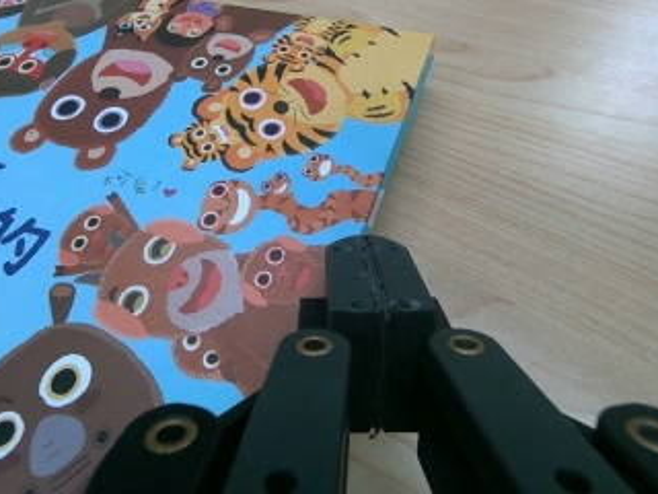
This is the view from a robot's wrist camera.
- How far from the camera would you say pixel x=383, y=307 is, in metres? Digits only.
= 0.074
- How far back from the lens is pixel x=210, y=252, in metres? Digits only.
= 0.105
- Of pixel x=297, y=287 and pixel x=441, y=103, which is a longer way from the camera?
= pixel x=441, y=103
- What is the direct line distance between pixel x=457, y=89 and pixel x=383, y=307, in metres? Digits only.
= 0.122
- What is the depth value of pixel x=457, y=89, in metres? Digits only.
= 0.167
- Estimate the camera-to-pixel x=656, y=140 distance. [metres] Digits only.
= 0.148
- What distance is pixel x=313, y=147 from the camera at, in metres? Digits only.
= 0.130
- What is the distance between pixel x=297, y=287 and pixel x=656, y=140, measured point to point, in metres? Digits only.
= 0.134
